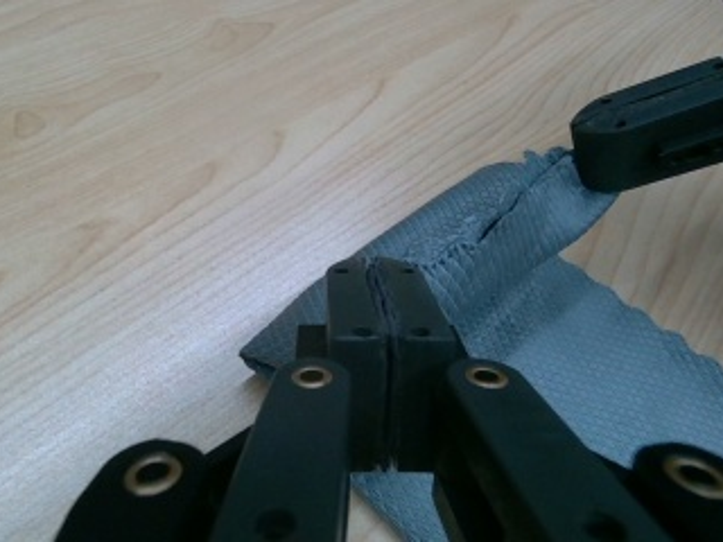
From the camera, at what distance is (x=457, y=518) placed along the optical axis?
2.85 inches

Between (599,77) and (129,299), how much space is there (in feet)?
0.872

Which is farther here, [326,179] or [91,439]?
[326,179]

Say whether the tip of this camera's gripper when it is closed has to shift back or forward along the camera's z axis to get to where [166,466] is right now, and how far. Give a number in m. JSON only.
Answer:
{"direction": "back", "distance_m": 0.056}

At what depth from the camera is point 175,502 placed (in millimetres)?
53

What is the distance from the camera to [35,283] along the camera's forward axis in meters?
0.149

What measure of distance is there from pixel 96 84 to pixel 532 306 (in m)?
0.197

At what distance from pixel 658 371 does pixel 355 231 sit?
11.8 cm

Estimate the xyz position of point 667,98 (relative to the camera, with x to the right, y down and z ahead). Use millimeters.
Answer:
(82, -47, 139)

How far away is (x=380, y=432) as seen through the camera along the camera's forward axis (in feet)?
0.254

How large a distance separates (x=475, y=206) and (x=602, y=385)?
80mm

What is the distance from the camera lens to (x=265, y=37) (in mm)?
238

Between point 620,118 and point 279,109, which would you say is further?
point 279,109

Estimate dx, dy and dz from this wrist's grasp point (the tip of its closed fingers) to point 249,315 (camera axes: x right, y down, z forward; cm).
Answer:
(-3.7, 0.7, 4.6)

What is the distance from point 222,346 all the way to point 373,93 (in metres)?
0.143

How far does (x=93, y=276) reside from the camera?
15.4 cm

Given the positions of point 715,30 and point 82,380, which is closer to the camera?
point 82,380

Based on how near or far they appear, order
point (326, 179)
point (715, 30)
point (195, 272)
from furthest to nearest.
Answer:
1. point (715, 30)
2. point (326, 179)
3. point (195, 272)

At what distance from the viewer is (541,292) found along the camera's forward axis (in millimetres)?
184

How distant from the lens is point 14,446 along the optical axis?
0.124 metres

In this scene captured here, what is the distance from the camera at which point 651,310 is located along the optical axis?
19.8cm

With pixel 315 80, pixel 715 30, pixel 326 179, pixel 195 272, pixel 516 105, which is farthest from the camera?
pixel 715 30

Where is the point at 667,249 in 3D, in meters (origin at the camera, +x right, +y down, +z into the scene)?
(0.128, -0.009, 0.217)

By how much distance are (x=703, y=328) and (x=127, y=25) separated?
0.279 m

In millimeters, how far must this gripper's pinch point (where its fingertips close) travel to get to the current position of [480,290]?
48

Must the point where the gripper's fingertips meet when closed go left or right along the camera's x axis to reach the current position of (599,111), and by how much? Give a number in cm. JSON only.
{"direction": "right", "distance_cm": 6.8}

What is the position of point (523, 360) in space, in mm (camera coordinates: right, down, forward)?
(55, 31, 172)
